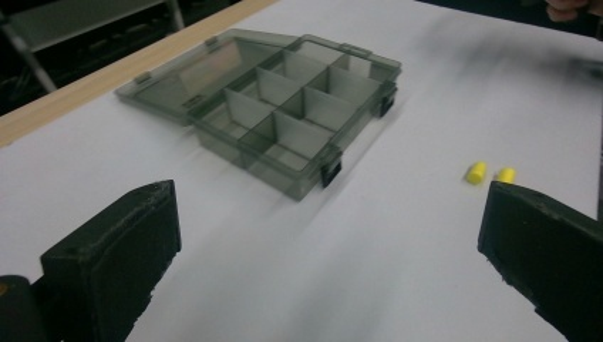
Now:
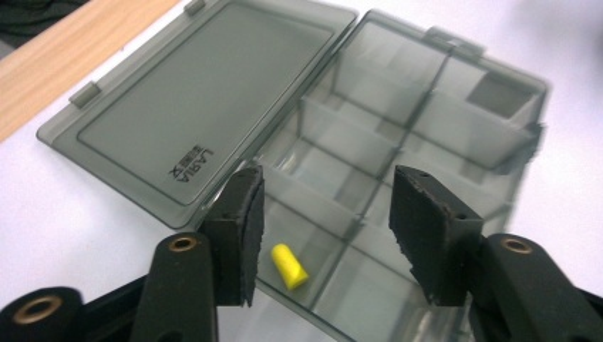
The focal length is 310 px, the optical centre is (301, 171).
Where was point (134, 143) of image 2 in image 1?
[164, 98]
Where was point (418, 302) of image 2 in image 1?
[313, 170]
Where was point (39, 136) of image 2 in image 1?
[114, 94]
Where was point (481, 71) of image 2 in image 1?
[368, 62]
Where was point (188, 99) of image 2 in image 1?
[199, 81]
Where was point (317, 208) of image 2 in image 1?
[257, 116]
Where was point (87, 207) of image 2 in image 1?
[133, 125]
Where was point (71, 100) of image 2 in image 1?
[134, 78]
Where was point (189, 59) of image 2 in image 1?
[203, 64]
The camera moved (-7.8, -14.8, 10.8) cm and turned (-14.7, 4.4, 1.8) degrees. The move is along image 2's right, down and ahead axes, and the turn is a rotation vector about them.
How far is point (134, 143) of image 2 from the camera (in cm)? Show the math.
Match in image 1: (164, 98)
Lens distortion: small
Corrected for the turn = (164, 98) rotated by (14.7, -4.4, -1.8) degrees = (114, 7)
Shift in y = 7 - 143 = -136 px
Pixels from centre = 7 - 171 = -164 px
Depth = (focal length · move down - pixels from centre · move ahead) / shift = (310 · (-14.8) - (-164) · 10.8) / (-136) = (-4588 - (-1771.2)) / (-136) = -2816.8 / (-136) = 20.7 cm
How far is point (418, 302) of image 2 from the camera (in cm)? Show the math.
Match in image 1: (313, 170)
Lens distortion: small
Corrected for the turn = (313, 170) rotated by (14.7, -4.4, -1.8) degrees = (288, 89)
Shift in y = 89 - 302 = -213 px
Pixels from centre = 89 - 171 = -82 px
Depth = (focal length · move down - pixels from centre · move ahead) / shift = (310 · (-14.8) - (-82) · 10.8) / (-213) = (-4588 - (-885.6)) / (-213) = -3702.4 / (-213) = 17.4 cm
